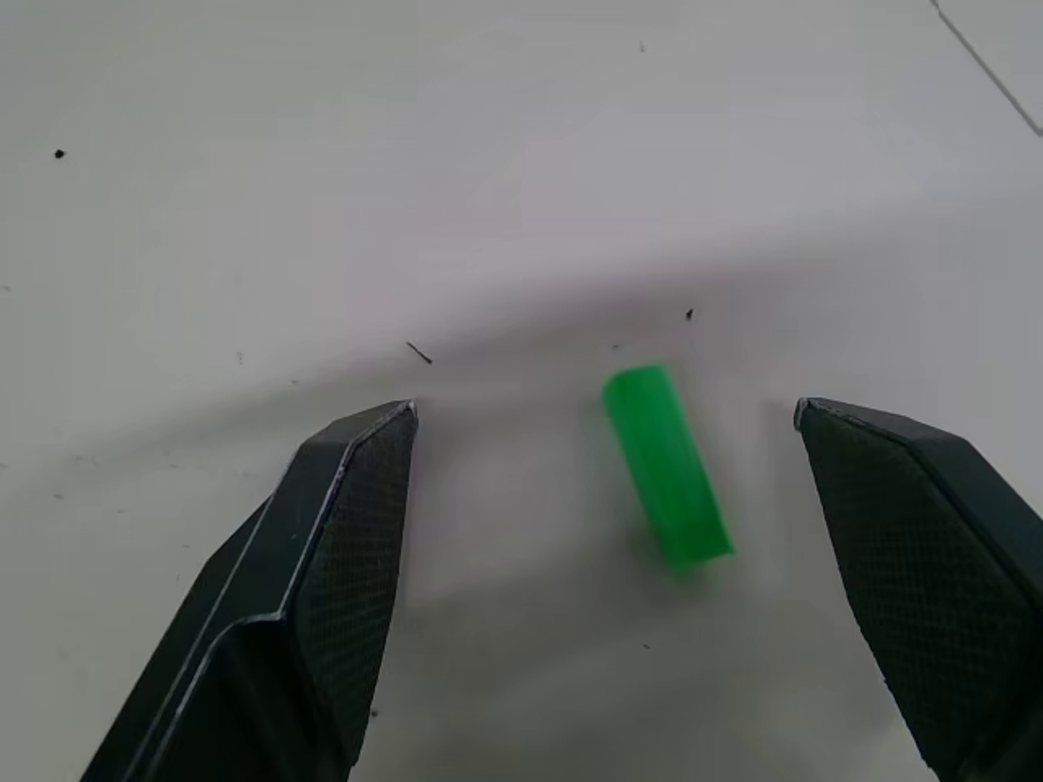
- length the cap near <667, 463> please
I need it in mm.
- 34 mm.
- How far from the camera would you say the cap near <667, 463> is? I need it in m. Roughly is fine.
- 0.11 m.
